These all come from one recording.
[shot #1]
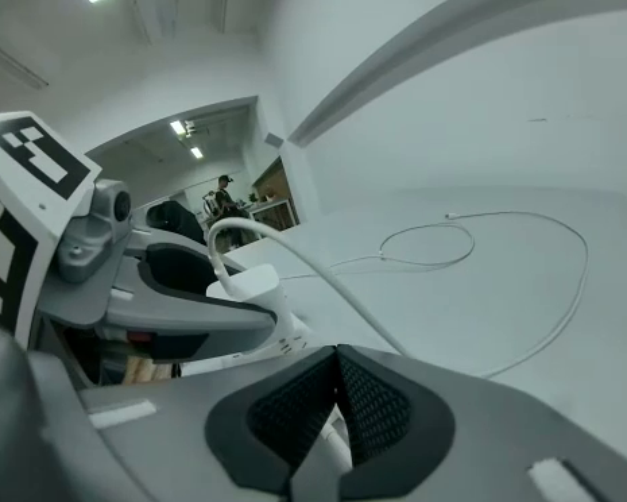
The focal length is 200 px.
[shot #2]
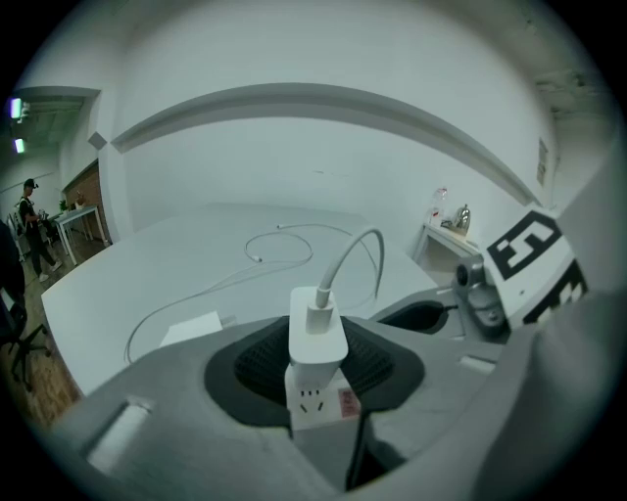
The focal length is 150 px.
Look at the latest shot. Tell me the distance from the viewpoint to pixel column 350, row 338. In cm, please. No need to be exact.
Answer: 8cm
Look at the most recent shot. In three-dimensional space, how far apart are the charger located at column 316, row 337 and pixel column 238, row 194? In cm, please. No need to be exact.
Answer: 115cm
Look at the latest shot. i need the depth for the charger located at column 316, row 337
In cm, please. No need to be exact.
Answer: 9cm
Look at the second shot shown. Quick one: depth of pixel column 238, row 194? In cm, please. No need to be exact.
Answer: 99cm
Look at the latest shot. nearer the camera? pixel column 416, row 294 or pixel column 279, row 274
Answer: Pixel column 416, row 294
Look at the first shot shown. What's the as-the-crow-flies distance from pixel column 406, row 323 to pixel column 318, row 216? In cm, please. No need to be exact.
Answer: 258cm
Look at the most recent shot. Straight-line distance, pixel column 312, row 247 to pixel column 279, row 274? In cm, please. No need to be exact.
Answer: 16cm
